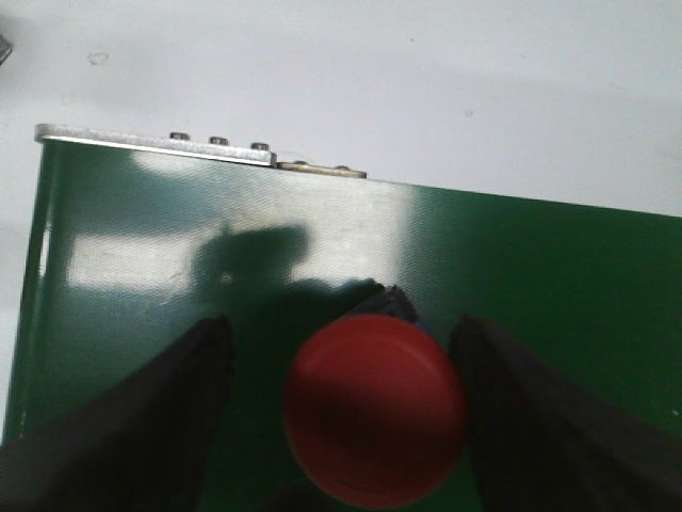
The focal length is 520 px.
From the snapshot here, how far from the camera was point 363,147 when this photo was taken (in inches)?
10.26

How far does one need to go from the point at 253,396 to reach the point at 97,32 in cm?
18.4

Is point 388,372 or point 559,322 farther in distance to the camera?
point 559,322

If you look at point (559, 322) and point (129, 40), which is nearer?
point (559, 322)

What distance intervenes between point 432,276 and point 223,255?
7.5 cm

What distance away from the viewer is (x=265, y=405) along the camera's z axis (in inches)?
7.08

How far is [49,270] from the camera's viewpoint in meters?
0.17

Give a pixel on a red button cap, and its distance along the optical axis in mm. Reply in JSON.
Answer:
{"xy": [375, 421], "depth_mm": 107}

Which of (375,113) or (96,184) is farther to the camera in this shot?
(375,113)

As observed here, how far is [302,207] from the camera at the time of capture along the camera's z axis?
0.609 ft

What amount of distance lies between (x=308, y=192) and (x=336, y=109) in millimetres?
88

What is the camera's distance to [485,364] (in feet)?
0.33

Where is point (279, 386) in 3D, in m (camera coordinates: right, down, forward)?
(-0.021, 0.053, 0.181)

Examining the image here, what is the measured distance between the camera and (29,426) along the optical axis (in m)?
0.17

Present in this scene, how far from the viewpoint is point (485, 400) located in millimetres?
101

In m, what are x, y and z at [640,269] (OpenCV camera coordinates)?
(0.114, 0.014, 0.201)

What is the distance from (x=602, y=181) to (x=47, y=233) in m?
0.26

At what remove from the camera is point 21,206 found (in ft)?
0.78
